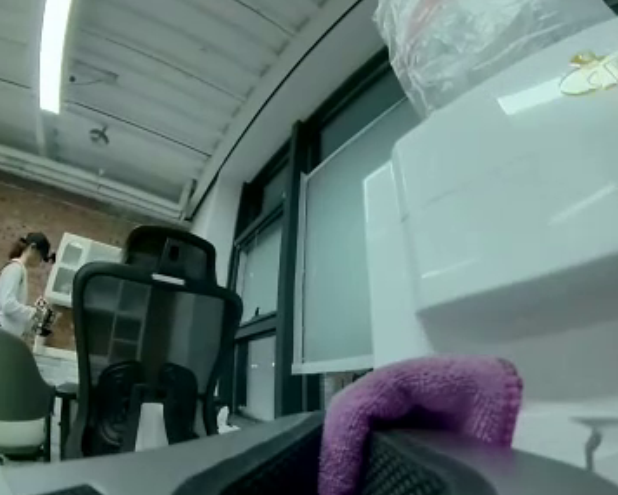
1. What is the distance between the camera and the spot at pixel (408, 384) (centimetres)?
7.6cm
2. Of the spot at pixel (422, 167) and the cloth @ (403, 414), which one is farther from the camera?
The spot at pixel (422, 167)
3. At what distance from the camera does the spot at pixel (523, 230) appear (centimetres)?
7.3cm
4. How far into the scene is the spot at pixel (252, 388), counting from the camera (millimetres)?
1697mm
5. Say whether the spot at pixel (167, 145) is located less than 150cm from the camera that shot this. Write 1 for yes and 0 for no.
0
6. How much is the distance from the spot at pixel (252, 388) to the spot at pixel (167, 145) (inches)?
92.9in
